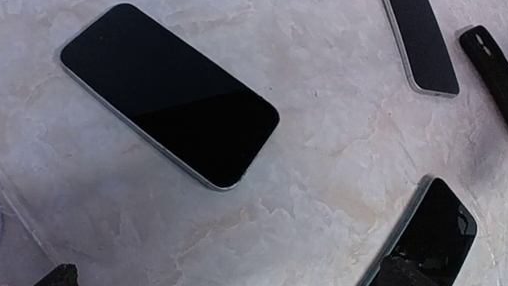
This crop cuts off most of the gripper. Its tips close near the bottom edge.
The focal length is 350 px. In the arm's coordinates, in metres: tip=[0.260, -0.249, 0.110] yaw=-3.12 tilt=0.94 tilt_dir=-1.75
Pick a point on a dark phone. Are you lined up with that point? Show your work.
Dark phone: pixel (434, 235)
Spot straight below the gripper: (181, 278)
Gap right in the image ~ 0.193 m
Gap up in the image ~ 0.016 m
Image right, in the arm's axes = (cos(yaw), sin(yaw)) = (cos(-3.12), sin(-3.12)) = (-1.000, -0.022)
Image up, in the arm's axes = (-sin(yaw), cos(yaw)) = (0.022, -1.000)
Move = gap right * image right + gap up * image up = 0.193 * (-1.000, -0.022) + 0.016 * (0.022, -1.000) = (-0.193, -0.020) m
New position = tip + move = (0.260, -0.249) + (-0.193, -0.020) = (0.067, -0.269) m
Length of the move = sqrt((-0.193)**2 + (-0.020)**2) = 0.194 m
Lined up (within 0.02 m)? 0.194 >= 0.02, so no
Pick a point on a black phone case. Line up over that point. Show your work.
Black phone case: pixel (487, 57)
Spot straight below the gripper: (181, 278)
Gap right in the image ~ 0.361 m
Gap up in the image ~ 0.212 m
Image right, in the arm's axes = (cos(yaw), sin(yaw)) = (cos(-3.12), sin(-3.12)) = (-1.000, -0.022)
Image up, in the arm's axes = (-sin(yaw), cos(yaw)) = (0.022, -1.000)
Move = gap right * image right + gap up * image up = 0.361 * (-1.000, -0.022) + 0.212 * (0.022, -1.000) = (-0.356, -0.220) m
New position = tip + move = (0.260, -0.249) + (-0.356, -0.220) = (-0.096, -0.469) m
Length of the move = sqrt((-0.356)**2 + (-0.220)**2) = 0.418 m
Lined up before the move (within 0.02 m)? 0.418 >= 0.02, so no
